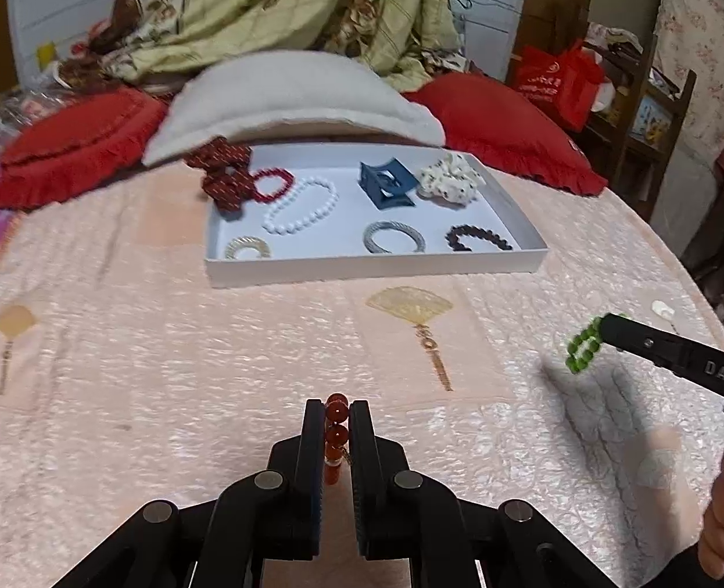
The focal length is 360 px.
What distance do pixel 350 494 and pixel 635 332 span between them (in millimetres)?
200

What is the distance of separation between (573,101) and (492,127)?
0.736 m

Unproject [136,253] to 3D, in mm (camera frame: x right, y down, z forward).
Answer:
(-223, -45, 306)

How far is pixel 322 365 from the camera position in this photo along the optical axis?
25.4cm

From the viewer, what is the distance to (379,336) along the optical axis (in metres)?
0.280

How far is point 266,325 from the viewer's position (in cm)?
27.1

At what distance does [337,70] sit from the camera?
0.467 metres

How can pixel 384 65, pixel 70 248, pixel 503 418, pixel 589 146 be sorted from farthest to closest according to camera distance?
pixel 589 146
pixel 384 65
pixel 70 248
pixel 503 418

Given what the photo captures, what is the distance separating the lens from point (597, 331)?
0.635 ft

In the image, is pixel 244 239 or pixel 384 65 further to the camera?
pixel 384 65

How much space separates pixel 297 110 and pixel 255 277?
0.277m

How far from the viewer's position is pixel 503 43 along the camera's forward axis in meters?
1.063

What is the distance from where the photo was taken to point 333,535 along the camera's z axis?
0.175 m

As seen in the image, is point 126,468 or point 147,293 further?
point 147,293

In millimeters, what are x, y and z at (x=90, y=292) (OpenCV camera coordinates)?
(-252, -8, 266)

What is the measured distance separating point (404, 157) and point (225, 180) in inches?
9.59

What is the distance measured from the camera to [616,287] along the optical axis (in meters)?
0.379

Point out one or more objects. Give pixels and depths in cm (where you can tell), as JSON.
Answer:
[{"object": "white pillow", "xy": [292, 104], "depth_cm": 43.4}, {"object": "blue clip", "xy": [387, 186], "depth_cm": 38.1}, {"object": "white tray", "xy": [373, 267], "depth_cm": 31.0}, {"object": "red bead bracelet", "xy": [337, 433]}]
